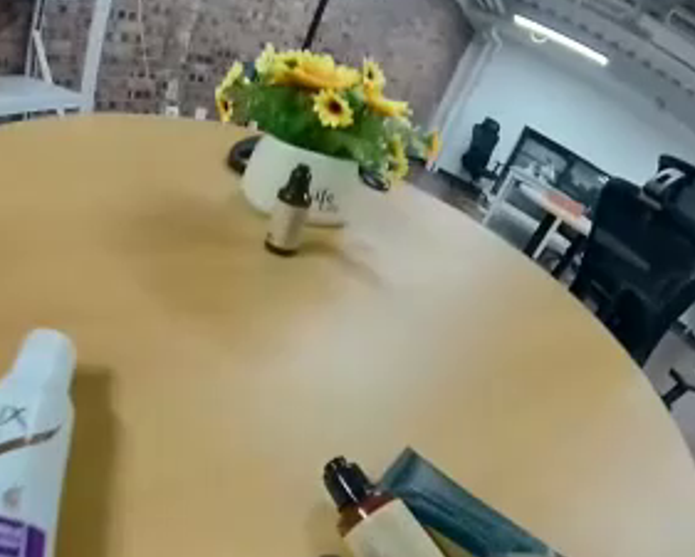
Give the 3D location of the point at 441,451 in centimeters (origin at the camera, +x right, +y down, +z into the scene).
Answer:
(5.6, 10.5, 20.5)

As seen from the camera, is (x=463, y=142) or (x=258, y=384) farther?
(x=463, y=142)

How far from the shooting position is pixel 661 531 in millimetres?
186

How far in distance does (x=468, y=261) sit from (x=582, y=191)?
5.695 meters

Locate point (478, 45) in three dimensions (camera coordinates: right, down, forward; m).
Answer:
(1.831, -3.593, 5.208)

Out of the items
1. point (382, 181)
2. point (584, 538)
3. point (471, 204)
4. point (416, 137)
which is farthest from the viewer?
point (471, 204)

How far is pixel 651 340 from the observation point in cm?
86.3

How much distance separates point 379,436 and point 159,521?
12.4 centimetres

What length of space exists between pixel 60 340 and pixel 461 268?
446mm

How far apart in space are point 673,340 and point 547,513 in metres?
5.548

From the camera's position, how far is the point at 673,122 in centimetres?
393.8

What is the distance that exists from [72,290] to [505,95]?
6231 millimetres

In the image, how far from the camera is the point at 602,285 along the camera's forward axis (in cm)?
102.7

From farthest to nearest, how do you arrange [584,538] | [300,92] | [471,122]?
[471,122]
[300,92]
[584,538]

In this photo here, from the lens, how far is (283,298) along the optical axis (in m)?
0.292

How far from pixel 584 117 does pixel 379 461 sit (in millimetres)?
6082

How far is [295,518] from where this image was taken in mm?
144

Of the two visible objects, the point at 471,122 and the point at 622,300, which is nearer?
the point at 622,300

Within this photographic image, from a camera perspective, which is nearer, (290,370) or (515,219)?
(290,370)

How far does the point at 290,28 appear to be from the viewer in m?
2.734

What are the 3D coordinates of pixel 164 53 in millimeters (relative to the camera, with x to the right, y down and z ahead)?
(-1076, -1346, 2054)

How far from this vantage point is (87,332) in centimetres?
19.9

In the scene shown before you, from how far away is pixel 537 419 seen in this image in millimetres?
263
